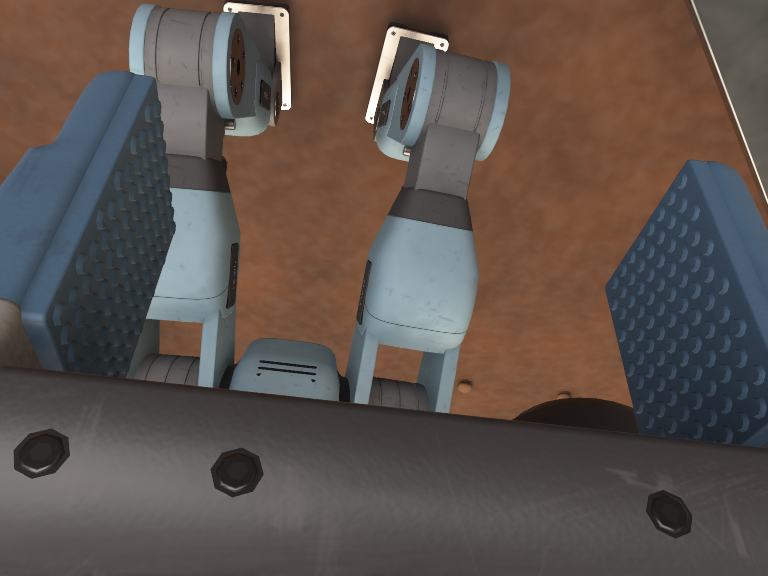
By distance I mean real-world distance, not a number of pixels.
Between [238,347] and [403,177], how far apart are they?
2.947 feet

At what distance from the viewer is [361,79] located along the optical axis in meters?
1.366

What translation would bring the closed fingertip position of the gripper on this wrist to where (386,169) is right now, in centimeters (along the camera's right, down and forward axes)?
(0.0, -26.1, 141.7)

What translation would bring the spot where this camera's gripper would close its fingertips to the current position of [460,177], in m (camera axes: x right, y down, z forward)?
(0.092, -0.123, 0.708)

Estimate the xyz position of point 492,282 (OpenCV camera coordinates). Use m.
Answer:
(0.305, -0.015, 1.847)

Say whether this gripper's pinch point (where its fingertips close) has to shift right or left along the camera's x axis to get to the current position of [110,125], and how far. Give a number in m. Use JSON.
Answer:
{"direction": "left", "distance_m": 0.048}

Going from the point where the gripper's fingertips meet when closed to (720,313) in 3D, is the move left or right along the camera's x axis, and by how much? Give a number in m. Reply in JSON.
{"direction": "right", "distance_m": 0.047}

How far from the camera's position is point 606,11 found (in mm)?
1237

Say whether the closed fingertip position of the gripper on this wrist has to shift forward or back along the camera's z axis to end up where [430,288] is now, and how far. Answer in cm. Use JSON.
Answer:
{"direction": "forward", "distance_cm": 67.7}

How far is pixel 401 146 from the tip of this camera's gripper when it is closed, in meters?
0.914

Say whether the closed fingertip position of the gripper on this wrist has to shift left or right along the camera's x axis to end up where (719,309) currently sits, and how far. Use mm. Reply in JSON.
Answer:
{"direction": "right", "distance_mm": 47}

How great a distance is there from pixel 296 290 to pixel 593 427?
169.6 centimetres

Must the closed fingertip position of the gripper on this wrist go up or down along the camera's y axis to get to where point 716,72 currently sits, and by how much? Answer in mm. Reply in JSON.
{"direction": "up", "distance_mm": 99}

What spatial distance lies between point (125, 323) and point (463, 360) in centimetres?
207.6

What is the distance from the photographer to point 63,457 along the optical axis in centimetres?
6.0

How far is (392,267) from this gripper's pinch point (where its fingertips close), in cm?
67.4

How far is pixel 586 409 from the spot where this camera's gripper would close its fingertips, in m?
0.155

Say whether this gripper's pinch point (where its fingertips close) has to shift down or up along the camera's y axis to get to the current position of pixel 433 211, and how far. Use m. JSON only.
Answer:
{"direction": "up", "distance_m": 0.078}

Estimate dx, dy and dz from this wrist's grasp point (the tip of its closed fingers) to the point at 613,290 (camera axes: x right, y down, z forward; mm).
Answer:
(45, 19, 14)

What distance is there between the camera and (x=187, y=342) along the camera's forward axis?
6.970 feet
